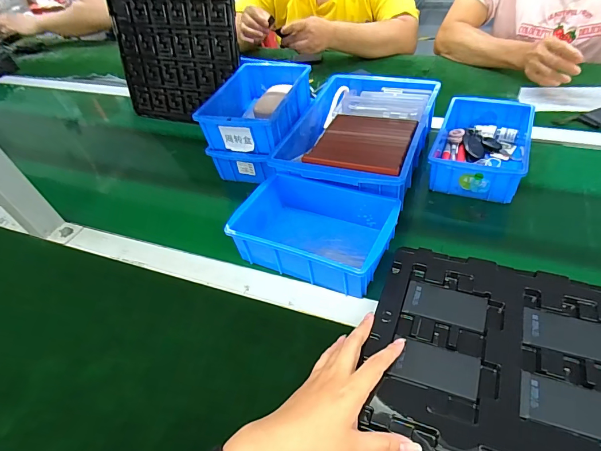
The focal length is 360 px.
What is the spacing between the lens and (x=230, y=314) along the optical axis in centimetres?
44.5

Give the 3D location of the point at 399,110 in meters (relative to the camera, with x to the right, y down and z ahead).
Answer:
(0.164, -0.186, 0.596)

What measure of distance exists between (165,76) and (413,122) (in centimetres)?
55.1

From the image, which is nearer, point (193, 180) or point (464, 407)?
point (464, 407)

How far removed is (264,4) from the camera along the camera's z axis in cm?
114.8

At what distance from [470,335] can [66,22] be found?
5.629 feet

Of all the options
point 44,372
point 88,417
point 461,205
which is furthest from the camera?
point 461,205

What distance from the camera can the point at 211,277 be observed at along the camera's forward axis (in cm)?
50.8

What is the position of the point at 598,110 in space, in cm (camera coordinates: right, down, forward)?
(56.0, -21.5, 64.7)

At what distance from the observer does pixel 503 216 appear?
0.503 meters

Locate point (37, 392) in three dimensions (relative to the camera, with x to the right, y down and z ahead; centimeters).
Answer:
(-29.0, 18.7, 41.9)

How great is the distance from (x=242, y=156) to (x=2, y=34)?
1.337 meters

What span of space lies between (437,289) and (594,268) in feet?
0.625

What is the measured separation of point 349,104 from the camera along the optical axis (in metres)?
0.657

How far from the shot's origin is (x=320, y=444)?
28.9 cm

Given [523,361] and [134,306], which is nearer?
[523,361]

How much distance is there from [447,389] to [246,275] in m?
0.297

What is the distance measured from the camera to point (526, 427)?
290mm

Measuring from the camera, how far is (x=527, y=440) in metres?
0.284

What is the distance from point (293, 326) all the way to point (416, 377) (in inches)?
5.81

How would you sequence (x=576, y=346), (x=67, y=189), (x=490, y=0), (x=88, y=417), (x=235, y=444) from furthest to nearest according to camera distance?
(x=490, y=0), (x=67, y=189), (x=88, y=417), (x=576, y=346), (x=235, y=444)

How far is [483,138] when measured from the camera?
0.613 metres

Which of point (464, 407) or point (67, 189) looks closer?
point (464, 407)
